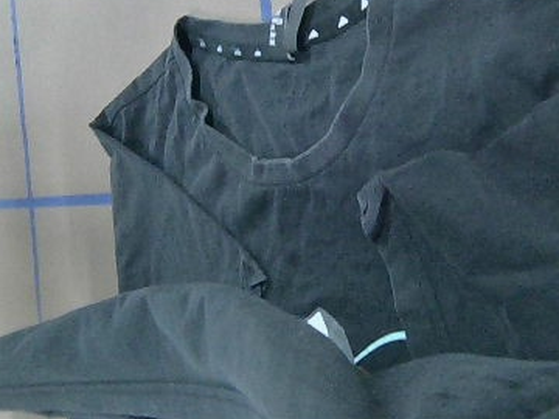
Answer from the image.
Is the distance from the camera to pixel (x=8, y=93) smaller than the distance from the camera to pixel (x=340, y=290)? nope
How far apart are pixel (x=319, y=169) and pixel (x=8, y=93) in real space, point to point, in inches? 19.2in
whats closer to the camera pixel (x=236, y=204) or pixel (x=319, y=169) pixel (x=319, y=169)
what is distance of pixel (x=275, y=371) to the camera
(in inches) 8.9in
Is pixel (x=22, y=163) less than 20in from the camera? nope
